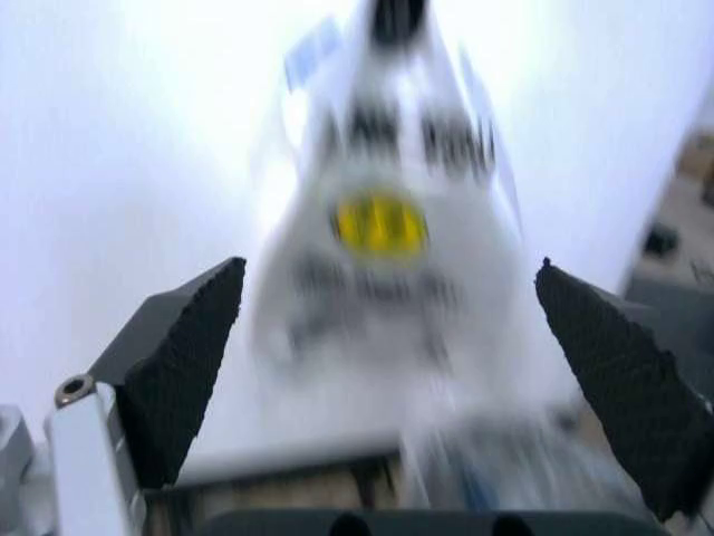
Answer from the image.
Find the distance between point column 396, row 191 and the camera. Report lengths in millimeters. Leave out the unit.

423

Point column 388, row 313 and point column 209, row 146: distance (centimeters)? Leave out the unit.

25.7

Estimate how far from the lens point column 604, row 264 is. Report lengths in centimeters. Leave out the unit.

60.8

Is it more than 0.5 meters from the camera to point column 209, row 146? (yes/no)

no

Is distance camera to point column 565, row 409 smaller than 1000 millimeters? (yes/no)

yes

